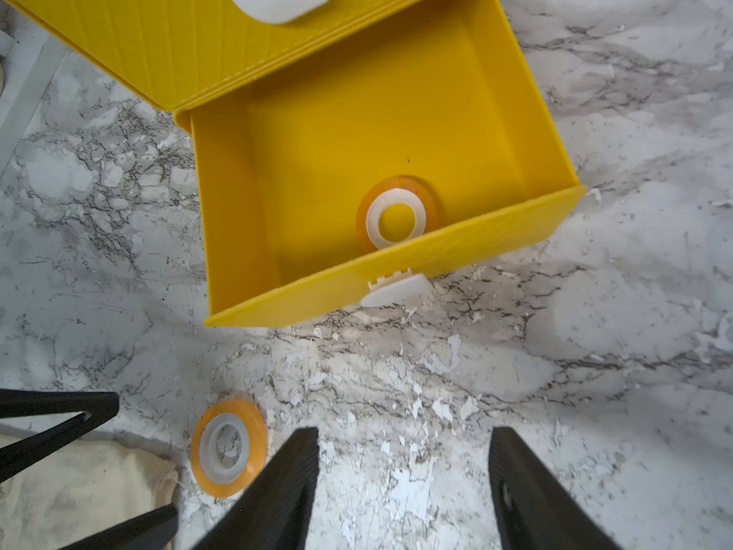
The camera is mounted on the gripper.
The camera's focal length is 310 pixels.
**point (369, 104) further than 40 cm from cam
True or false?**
False.

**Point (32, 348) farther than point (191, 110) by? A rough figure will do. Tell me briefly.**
11 cm more distance.

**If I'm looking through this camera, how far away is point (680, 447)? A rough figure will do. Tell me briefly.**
Around 13 cm.

